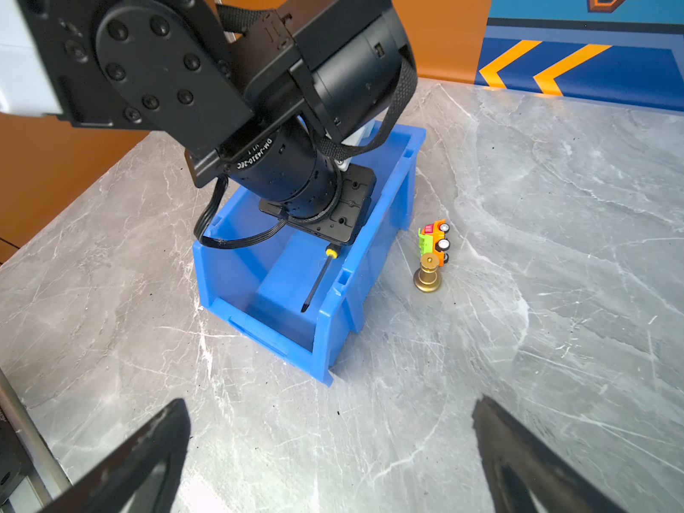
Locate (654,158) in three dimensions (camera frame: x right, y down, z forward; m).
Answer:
(0.379, -0.112, 0.360)

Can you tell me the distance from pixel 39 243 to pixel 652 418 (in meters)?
0.819

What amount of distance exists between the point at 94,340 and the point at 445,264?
0.447 metres

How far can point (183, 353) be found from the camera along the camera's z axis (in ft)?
1.092

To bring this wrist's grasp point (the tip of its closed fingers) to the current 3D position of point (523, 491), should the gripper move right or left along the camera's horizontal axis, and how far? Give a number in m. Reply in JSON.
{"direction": "right", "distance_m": 0.054}

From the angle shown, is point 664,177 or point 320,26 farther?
point 664,177

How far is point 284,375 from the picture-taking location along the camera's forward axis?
303 mm

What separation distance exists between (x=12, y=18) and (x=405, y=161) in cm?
25.1

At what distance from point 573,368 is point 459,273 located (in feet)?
0.402

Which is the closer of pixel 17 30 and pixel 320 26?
pixel 17 30

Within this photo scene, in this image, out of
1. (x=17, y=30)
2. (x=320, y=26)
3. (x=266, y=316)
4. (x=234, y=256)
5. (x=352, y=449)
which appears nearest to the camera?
(x=17, y=30)

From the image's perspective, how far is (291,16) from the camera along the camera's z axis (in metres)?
0.140

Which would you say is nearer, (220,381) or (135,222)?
(220,381)

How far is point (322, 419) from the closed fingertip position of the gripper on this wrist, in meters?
0.207

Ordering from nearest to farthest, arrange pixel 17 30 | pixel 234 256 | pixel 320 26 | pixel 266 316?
pixel 17 30 < pixel 320 26 < pixel 234 256 < pixel 266 316

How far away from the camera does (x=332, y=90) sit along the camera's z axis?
151 millimetres

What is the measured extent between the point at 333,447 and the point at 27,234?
0.674m

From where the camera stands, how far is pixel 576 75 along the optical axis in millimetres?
441

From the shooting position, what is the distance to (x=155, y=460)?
0.252ft

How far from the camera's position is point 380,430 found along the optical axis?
267mm

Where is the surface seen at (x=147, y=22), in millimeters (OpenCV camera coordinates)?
(-69, -78, 97)

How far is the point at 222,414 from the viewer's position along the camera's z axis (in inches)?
11.56

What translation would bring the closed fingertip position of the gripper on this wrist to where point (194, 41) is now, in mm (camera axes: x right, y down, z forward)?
(-53, -126, 12)

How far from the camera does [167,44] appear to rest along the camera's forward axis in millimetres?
104

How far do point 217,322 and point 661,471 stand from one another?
0.411m

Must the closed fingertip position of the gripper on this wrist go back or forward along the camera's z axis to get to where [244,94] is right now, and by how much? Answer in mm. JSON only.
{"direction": "forward", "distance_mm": 41}

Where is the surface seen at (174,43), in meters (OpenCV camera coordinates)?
(-0.064, -0.076, 0.104)
